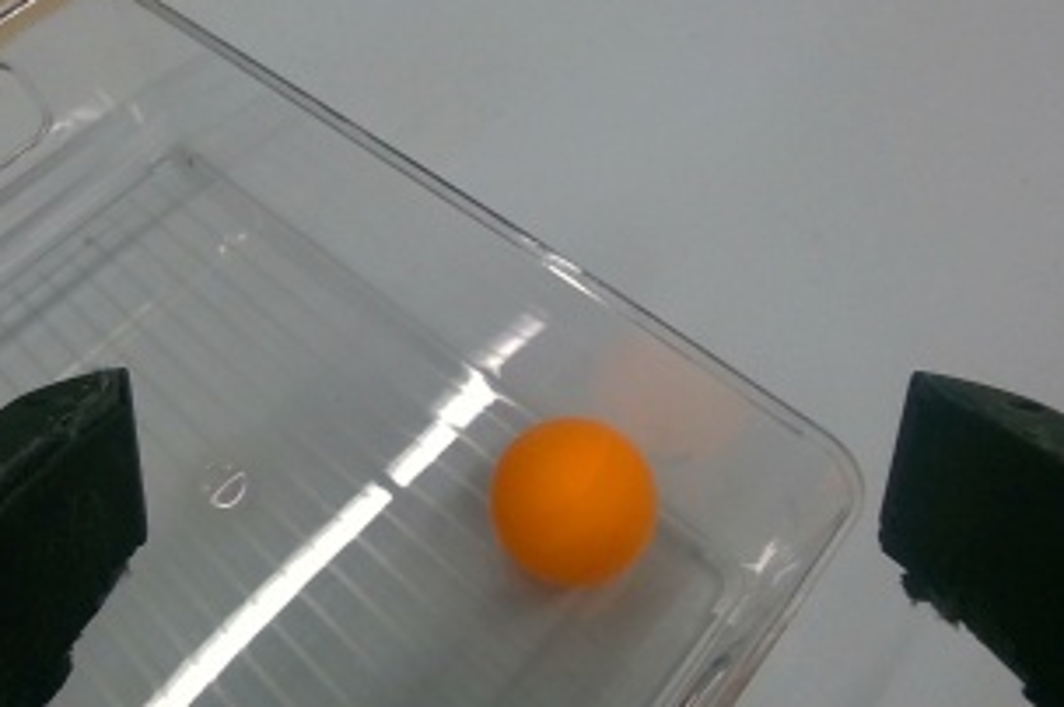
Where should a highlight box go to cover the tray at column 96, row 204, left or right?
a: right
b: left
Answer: b
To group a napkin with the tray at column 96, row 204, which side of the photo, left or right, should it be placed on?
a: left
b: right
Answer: a
